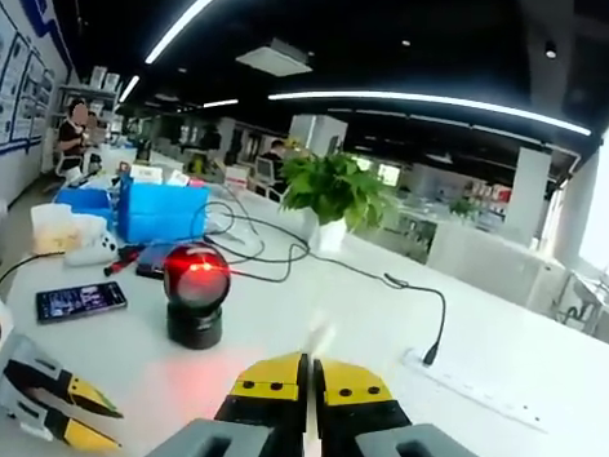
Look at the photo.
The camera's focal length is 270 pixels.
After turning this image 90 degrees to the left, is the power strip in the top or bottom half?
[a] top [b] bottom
[a]
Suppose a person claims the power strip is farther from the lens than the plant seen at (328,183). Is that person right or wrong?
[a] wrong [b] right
[a]
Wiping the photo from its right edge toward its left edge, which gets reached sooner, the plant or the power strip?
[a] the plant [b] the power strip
[b]
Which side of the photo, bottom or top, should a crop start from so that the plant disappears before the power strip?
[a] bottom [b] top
[b]
